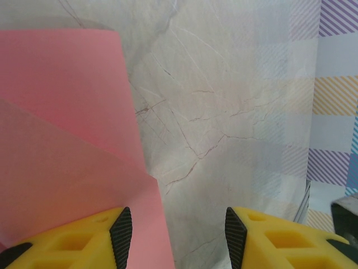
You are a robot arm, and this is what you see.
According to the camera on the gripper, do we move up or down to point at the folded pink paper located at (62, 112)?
Up.
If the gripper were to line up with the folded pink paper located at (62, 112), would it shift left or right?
Left.
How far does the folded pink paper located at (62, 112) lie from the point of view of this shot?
About 2.9 inches.
